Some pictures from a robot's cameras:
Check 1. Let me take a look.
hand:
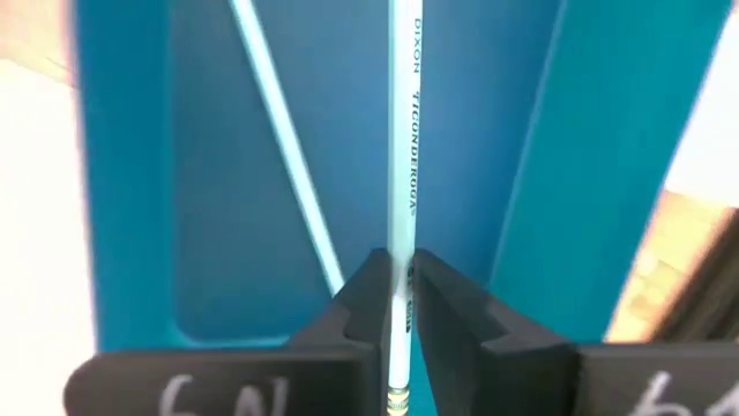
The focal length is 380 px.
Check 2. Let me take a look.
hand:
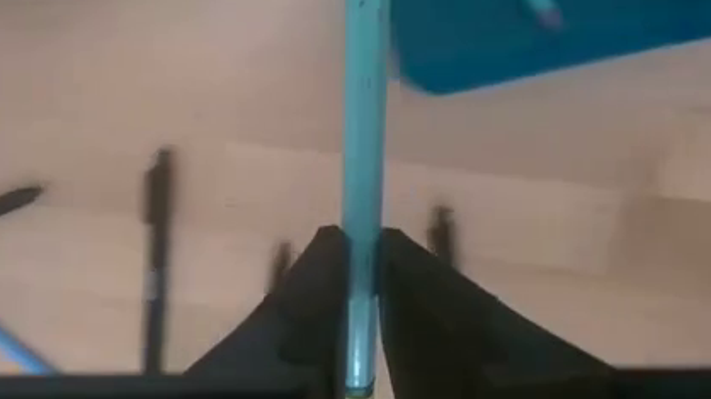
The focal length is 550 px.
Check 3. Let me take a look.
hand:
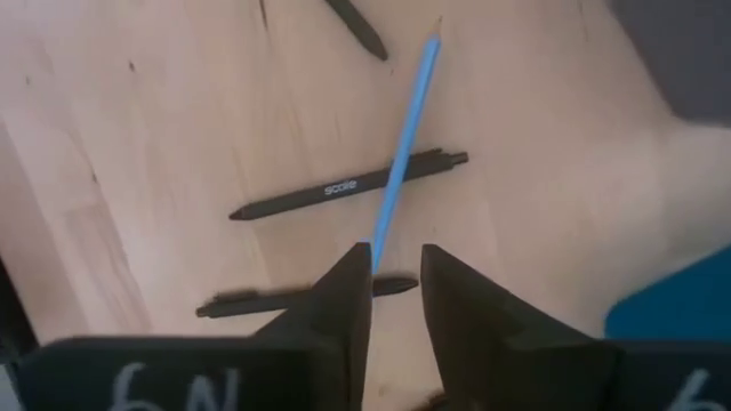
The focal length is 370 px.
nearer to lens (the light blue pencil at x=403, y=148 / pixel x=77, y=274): the light blue pencil at x=403, y=148
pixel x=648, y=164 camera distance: 204 mm
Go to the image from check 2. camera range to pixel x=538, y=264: 312 mm
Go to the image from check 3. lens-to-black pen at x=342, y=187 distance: 215 mm
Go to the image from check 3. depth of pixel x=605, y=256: 215 mm
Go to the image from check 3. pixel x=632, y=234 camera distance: 212 mm
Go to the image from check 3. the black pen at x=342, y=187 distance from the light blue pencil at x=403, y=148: 42 mm
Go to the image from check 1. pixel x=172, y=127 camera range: 141 mm
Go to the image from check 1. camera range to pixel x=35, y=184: 135 mm
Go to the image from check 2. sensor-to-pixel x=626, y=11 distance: 274 mm
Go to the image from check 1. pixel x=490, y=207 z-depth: 201 mm
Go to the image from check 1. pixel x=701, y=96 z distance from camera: 130 mm
